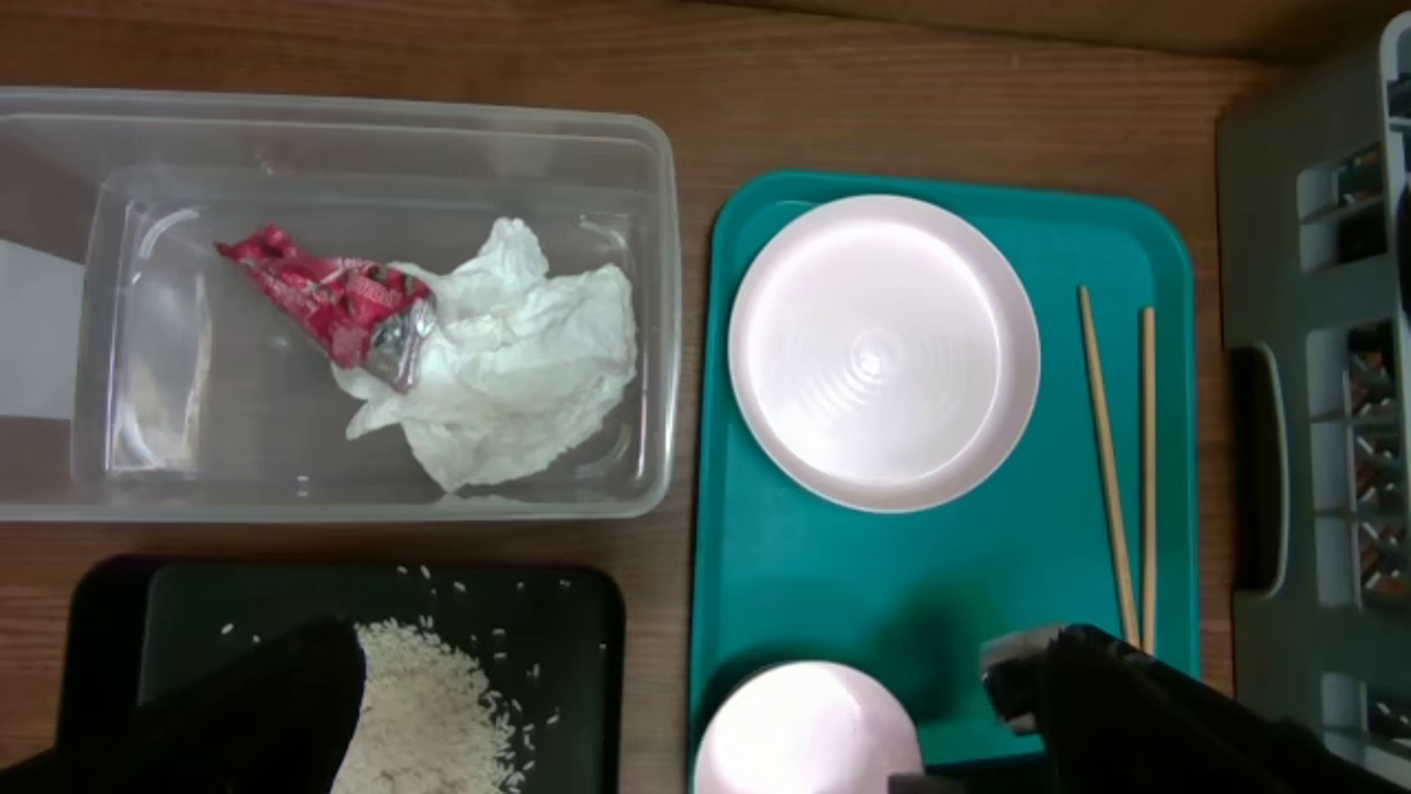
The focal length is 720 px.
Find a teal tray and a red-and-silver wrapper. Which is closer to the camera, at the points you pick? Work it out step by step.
Teal tray: at (878, 594), depth ≈ 42.3 cm
Red-and-silver wrapper: at (360, 305), depth ≈ 35.6 cm
Comparison: 35.6 < 42.3
Answer: red-and-silver wrapper
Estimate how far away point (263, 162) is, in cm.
38.2
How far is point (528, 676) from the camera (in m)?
0.399
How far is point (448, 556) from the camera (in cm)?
40.2
